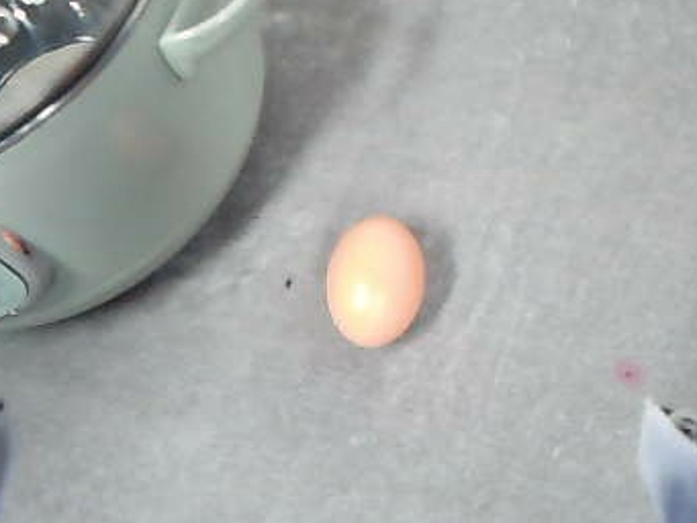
The estimated depth of point (287, 301) from the camera is 42.9 centimetres.
The egg at pixel (375, 280) sits 38.4 centimetres from the camera.
Measured from the camera, point (95, 446) is 41.8 centimetres away.
The range from the camera to point (103, 141) is 35.7 centimetres.
The nearer to the camera, of point (270, 9) and point (295, 505), is point (295, 505).
